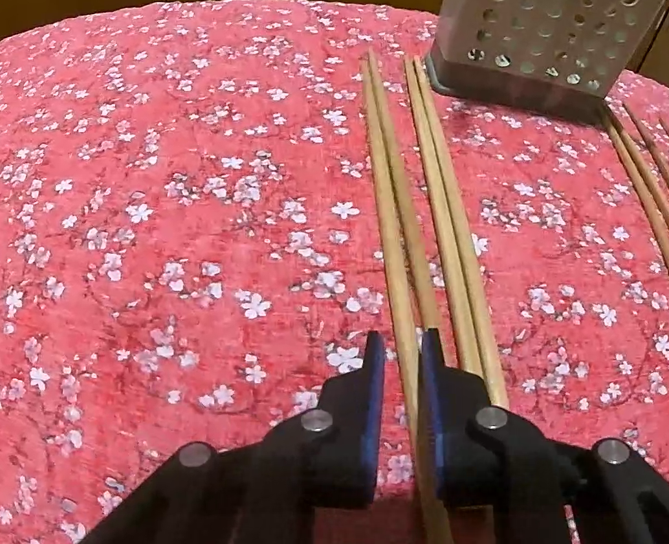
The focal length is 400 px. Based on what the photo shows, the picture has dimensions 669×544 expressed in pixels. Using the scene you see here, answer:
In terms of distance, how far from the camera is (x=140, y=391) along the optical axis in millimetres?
122

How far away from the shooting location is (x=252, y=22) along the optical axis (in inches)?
10.67

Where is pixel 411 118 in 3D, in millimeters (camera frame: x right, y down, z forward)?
(42, -87, 211)

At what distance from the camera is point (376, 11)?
0.296 m

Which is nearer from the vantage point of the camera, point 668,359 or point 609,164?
point 668,359

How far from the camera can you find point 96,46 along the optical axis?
0.253m

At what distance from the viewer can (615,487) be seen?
0.158 ft

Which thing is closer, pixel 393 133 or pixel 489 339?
pixel 489 339

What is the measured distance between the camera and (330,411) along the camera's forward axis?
0.256ft

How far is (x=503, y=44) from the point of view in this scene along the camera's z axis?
0.195 meters

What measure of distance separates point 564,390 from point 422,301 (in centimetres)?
6.6

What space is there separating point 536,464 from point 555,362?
0.301 ft

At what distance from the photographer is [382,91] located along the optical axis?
223 millimetres

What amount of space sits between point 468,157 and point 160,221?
15.6cm

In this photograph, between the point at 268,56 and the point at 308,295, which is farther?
the point at 268,56

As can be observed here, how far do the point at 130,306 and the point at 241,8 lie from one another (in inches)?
10.99

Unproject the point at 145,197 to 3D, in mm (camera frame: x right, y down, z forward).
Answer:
(-89, -32, 167)
